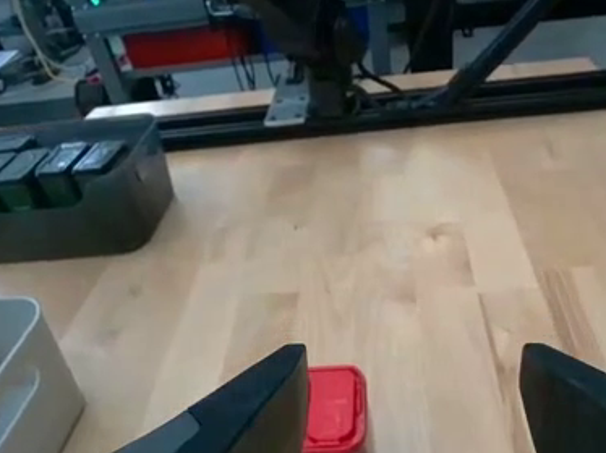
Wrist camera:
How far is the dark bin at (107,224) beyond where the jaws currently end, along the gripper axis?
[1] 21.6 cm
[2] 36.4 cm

2

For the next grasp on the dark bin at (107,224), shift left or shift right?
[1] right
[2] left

2

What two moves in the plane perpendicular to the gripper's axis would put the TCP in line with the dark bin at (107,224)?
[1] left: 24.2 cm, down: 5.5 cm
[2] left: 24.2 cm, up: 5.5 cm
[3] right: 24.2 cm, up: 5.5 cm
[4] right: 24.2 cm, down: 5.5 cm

1

